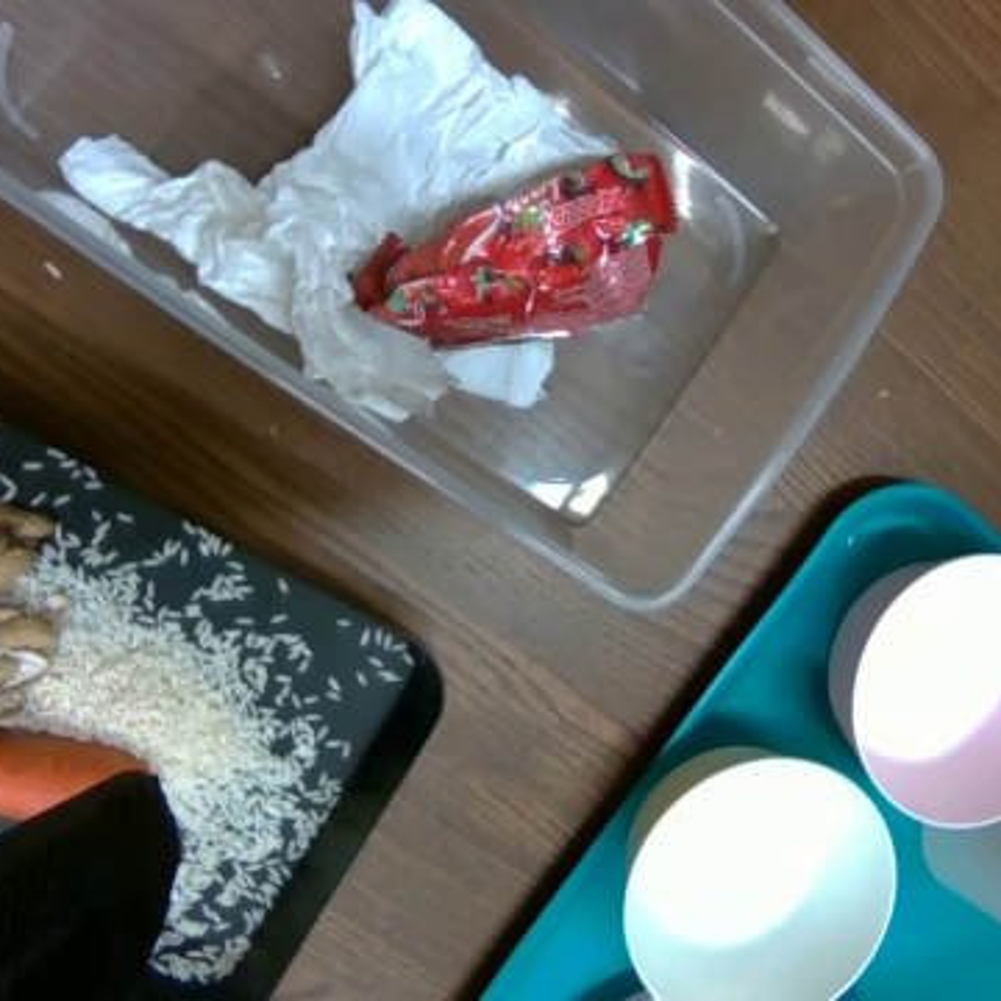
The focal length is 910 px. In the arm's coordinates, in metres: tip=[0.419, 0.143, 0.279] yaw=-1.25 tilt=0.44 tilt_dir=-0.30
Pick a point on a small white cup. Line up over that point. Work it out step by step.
Small white cup: at (760, 846)
Where the gripper would land: (419, 517)
Error right in the image ≈ 0.147 m
Error up in the image ≈ -0.151 m
Image right, in the arm's axes = (cos(yaw), sin(yaw)) = (cos(-1.25), sin(-1.25)) = (0.315, -0.949)
Image up, in the arm's axes = (-sin(yaw), cos(yaw)) = (0.949, 0.315)
Move = error right × image right + error up × image up = 0.147 × (0.315, -0.949) + (-0.151) × (0.949, 0.315) = (-0.097, -0.187) m
Target = tip + move = (0.419, 0.143) + (-0.097, -0.187) = (0.322, -0.044) m
Distance to move = √((-0.097)² + (-0.187)²) = 0.211 m
Already lined up (within 0.02 m)? 0.211 ≥ 0.02, so no
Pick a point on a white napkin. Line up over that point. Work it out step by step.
White napkin: at (446, 134)
Where the gripper would land: (419, 517)
Error right in the image ≈ 0.009 m
Error up in the image ≈ 0.144 m
Image right, in the arm's axes = (cos(yaw), sin(yaw)) = (cos(-1.25), sin(-1.25)) = (0.315, -0.949)
Image up, in the arm's axes = (-sin(yaw), cos(yaw)) = (0.949, 0.315)
Move = error right × image right + error up × image up = 0.009 × (0.315, -0.949) + 0.144 × (0.949, 0.315) = (0.139, 0.037) m
Target = tip + move = (0.419, 0.143) + (0.139, 0.037) = (0.558, 0.180) m
Distance to move = √(0.139² + 0.037²) = 0.144 m
Already lined up (within 0.02 m)? 0.144 ≥ 0.02, so no
